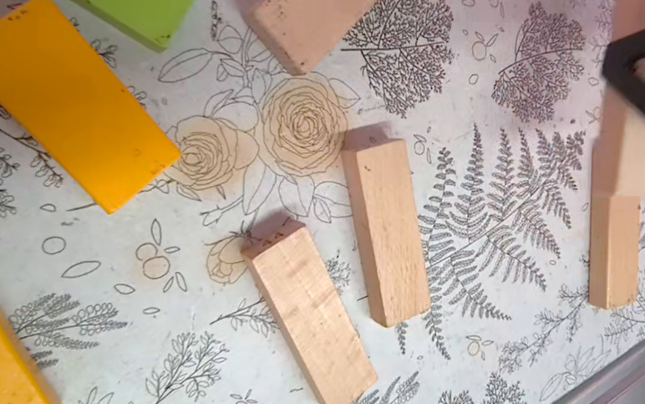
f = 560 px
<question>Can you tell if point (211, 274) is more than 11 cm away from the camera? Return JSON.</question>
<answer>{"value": true}</answer>
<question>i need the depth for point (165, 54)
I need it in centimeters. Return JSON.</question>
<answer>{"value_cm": 21.4}</answer>
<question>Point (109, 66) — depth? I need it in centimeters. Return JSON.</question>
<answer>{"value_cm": 20.8}</answer>
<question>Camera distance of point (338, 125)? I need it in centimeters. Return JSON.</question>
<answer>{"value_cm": 24.2}</answer>
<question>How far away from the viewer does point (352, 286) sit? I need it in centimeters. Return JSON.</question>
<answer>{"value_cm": 25.4}</answer>
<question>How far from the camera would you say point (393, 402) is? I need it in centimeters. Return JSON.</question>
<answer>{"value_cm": 26.9}</answer>
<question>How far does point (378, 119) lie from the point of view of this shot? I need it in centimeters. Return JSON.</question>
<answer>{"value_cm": 24.9}</answer>
